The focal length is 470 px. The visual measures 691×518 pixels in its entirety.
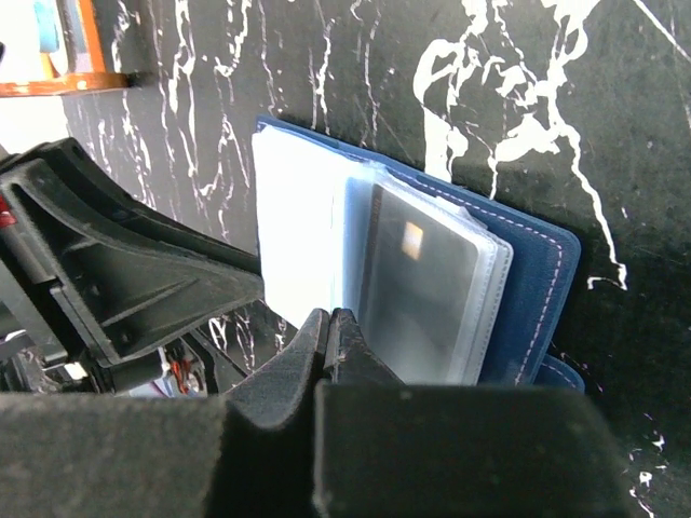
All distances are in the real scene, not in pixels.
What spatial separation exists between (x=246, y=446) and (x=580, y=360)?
0.119 meters

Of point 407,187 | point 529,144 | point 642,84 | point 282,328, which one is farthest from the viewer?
point 282,328

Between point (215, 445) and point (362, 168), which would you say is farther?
point (362, 168)

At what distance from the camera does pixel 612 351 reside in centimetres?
12.6

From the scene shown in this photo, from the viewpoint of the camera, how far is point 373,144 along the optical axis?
177 millimetres

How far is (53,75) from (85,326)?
1.159ft

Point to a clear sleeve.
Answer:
[414, 241]

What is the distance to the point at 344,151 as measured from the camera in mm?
184

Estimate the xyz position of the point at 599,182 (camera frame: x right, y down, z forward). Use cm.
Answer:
(6.5, -1.9, 11.8)

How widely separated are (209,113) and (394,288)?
16.7 cm

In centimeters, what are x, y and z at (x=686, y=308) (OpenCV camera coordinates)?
(8.2, 1.2, 10.9)

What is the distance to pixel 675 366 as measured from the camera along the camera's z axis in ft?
0.376

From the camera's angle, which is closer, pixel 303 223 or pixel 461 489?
pixel 461 489

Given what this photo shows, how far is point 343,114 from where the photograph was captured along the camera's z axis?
0.185 m

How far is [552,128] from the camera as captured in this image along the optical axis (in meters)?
0.123

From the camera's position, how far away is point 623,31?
10.5cm

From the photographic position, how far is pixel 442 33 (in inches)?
5.56

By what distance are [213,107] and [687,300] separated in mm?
243
